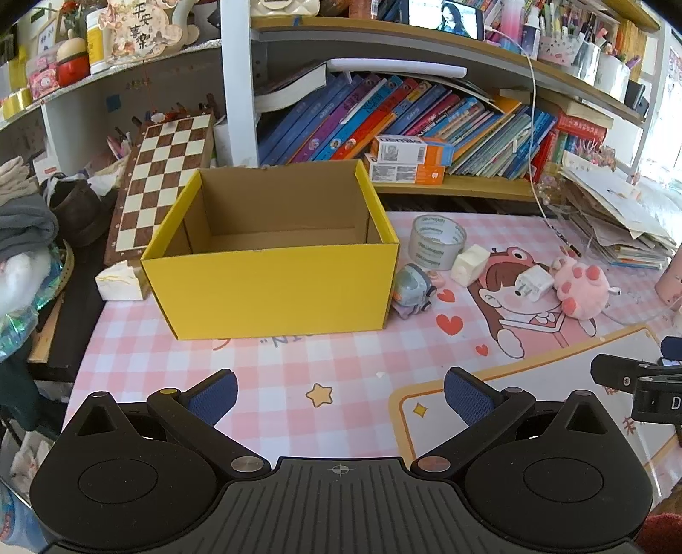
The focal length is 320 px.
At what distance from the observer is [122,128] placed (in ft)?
1.909

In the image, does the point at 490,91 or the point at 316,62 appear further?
the point at 490,91

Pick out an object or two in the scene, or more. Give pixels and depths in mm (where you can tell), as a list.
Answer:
- pink plush (582, 290): 352 mm
- small grey-blue toy car (411, 290): 334 mm
- open yellow cardboard box (273, 286): 292 mm
- white block (469, 264): 397 mm
- tape roll (437, 241)
- white charger plug (533, 284): 394 mm

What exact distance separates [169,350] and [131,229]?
20.3 centimetres

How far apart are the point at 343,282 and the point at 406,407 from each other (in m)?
0.136

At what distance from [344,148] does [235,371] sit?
440mm

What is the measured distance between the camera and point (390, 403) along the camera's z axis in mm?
294

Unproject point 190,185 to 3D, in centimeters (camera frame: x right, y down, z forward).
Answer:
(-20.1, -14.5, 37.0)

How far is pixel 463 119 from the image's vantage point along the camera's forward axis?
52.7cm

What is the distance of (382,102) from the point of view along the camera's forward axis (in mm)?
495

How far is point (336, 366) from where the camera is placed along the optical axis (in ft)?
1.063

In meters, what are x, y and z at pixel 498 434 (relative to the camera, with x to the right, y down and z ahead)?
(0.039, 0.035, 0.067)

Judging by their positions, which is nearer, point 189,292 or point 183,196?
point 189,292

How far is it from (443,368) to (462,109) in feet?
1.602

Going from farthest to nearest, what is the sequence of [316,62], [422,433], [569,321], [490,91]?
[490,91], [316,62], [569,321], [422,433]

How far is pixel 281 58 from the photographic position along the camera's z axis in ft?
1.829

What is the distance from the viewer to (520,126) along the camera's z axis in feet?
1.776

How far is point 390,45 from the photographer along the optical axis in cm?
54.5
